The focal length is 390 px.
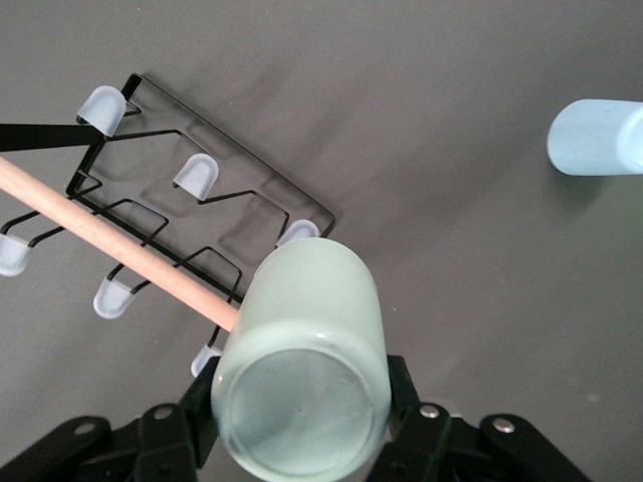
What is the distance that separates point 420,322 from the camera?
0.44 meters

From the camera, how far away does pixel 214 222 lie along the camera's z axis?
388mm

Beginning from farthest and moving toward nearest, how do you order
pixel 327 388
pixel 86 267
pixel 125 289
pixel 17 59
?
pixel 86 267 > pixel 17 59 > pixel 125 289 > pixel 327 388

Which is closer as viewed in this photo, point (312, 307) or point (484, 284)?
point (312, 307)

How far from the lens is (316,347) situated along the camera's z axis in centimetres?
11.2

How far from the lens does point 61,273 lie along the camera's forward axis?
0.39m

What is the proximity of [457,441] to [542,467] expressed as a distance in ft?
0.07

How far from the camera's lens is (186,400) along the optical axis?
0.12 m

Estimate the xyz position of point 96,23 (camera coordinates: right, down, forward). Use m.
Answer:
(-0.197, -0.190, 0.333)

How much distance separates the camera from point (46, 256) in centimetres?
38.3

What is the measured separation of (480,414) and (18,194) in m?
0.51

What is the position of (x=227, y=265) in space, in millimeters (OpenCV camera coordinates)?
(-99, 24, 401)

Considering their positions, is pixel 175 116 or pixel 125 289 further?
pixel 175 116

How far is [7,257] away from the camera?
0.22 meters

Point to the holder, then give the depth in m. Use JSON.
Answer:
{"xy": [301, 207], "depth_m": 0.391}

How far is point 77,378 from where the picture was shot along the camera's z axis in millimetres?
420

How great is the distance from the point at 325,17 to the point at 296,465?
0.35m

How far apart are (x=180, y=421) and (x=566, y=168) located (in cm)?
41.7
